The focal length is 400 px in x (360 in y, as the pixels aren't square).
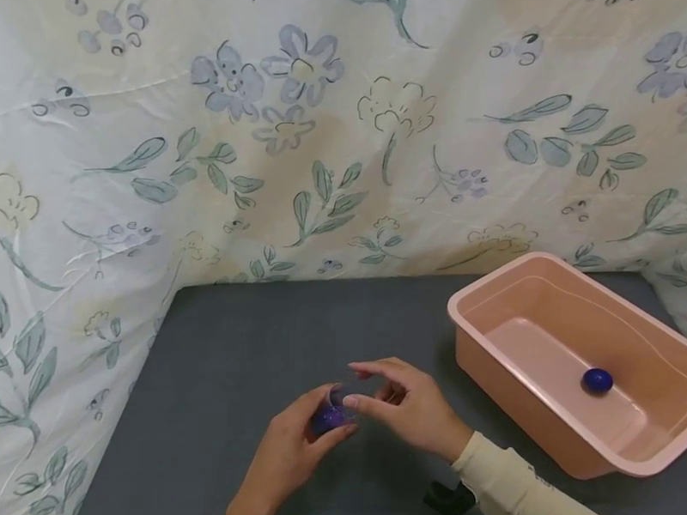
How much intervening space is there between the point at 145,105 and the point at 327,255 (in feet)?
1.40

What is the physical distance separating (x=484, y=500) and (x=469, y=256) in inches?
19.16

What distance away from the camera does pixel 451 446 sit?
0.41 metres

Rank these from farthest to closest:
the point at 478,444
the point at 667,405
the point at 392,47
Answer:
the point at 667,405 > the point at 392,47 > the point at 478,444

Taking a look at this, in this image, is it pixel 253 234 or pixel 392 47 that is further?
pixel 253 234

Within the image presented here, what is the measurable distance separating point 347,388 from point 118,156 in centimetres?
44.7

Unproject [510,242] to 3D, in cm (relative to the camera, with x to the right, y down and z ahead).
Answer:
(32.3, -3.3, 76.2)

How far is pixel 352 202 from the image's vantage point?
2.239 ft

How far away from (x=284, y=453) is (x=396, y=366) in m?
0.16

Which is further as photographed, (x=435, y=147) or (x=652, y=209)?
(x=652, y=209)

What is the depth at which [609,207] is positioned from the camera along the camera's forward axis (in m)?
0.69

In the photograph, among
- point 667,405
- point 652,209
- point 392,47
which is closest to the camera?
point 392,47

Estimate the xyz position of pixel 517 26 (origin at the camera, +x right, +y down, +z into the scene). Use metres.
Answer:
(0.207, -0.306, 0.469)

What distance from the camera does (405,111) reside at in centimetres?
53.4

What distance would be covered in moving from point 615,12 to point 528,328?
1.792 ft

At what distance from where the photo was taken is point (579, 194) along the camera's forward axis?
66.7cm

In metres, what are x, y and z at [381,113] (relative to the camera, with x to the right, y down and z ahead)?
(0.053, -0.218, 0.547)

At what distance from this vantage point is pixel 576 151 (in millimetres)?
592

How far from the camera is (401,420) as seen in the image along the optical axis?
0.43 metres

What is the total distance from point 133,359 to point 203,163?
419mm

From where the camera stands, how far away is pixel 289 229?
74.7cm

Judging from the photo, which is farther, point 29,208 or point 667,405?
point 667,405

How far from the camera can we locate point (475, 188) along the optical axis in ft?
2.17
